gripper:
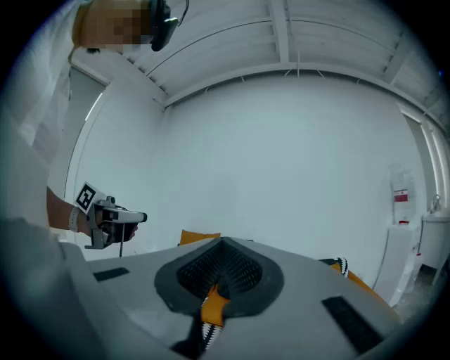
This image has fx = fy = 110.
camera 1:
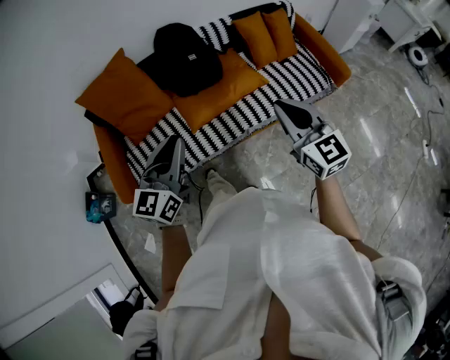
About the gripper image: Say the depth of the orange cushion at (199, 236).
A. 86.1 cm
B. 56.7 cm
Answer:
A. 86.1 cm
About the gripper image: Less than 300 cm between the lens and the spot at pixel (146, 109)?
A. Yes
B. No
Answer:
A. Yes
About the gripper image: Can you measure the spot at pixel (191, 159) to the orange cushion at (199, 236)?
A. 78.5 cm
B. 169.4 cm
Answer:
A. 78.5 cm
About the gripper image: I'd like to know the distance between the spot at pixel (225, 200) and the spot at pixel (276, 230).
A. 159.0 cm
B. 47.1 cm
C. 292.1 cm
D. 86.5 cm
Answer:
B. 47.1 cm
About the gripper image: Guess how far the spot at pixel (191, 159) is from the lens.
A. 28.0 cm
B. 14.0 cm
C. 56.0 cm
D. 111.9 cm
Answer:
D. 111.9 cm
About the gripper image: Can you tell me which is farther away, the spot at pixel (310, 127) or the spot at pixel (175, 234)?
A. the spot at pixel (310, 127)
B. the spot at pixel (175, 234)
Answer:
B. the spot at pixel (175, 234)
